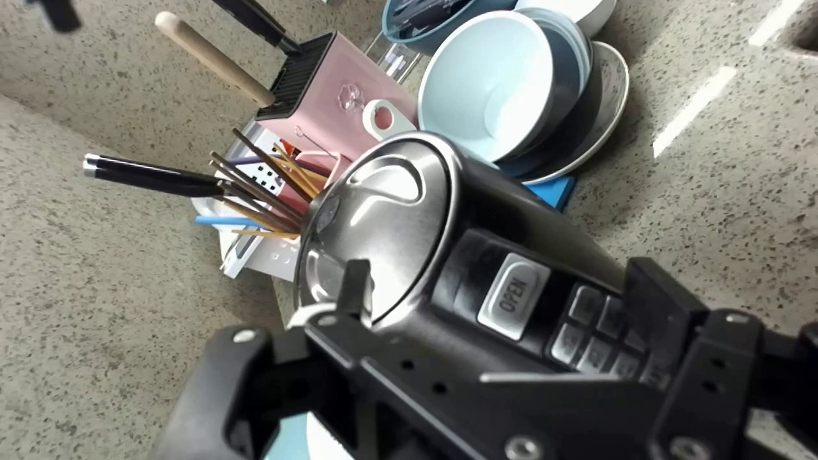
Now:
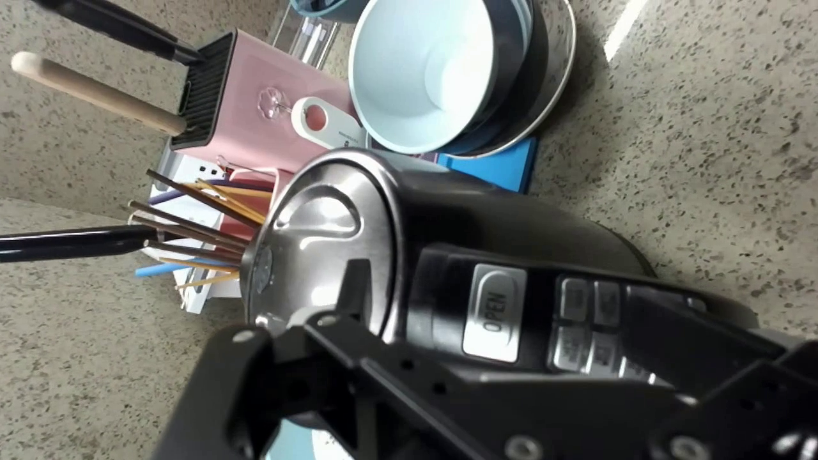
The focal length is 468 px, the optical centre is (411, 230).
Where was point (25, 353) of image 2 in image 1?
[84, 268]
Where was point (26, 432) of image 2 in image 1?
[70, 329]
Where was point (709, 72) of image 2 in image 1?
[742, 144]
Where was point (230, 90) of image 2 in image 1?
[319, 77]
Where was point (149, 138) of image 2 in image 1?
[229, 122]
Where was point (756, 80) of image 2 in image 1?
[783, 157]
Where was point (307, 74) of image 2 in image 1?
[384, 81]
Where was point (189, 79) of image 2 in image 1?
[285, 66]
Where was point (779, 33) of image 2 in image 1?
[811, 120]
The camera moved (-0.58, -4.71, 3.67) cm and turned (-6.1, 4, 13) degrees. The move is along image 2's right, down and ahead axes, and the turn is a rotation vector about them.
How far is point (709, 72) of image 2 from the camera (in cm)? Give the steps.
Same point in image 1: (742, 144)
Lens distortion: small
Without the rotation = (742, 144) rotated by (6.1, -4, -13) degrees = (673, 28)
Shift in y = 28 - 72 = -44 px
Pixels from centre = 28 - 230 = -202 px
Depth = (focal length * move down - pixels from centre * move ahead) / shift = (468 * (-4.71) - (-202) * 3.67) / (-44) = (-2204.28 - (-741.34)) / (-44) = -1462.94 / (-44) = 33.2 cm
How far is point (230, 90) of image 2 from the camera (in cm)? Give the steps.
Same point in image 1: (319, 77)
Lens distortion: small
Without the rotation = (319, 77) rotated by (6.1, -4, -13) degrees = (240, 47)
Shift in y = 47 - 90 = -43 px
Pixels from centre = 47 - 230 = -183 px
Depth = (focal length * move down - pixels from centre * move ahead) / shift = (468 * (-4.71) - (-183) * 3.67) / (-43) = (-2204.28 - (-671.61)) / (-43) = -1532.67 / (-43) = 35.6 cm
